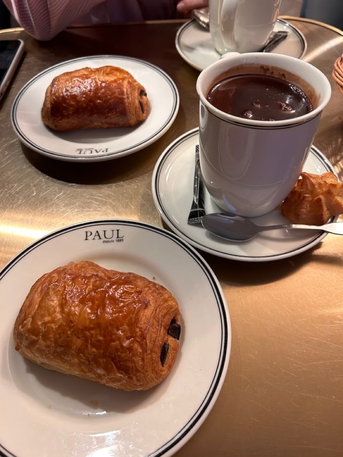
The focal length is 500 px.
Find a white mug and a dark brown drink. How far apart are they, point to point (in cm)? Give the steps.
White mug: pixel (255, 143), depth ≈ 34.8 cm
Dark brown drink: pixel (259, 97), depth ≈ 38.7 cm
Difference in the image plane ≈ 4.3 cm
Depth difference = 38.7 - 34.8 = 3.9 cm
Distance = sqrt(difference in the image plane^2 + depth difference^2) = sqrt(4.3^2 + 3.9^2) = 5.8 cm
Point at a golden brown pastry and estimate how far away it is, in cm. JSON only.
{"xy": [100, 326], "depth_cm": 33.7}
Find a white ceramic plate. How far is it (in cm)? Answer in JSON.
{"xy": [196, 235], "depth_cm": 39.9}
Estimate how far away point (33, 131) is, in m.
0.517
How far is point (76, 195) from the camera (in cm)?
48.4
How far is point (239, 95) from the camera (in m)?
0.387
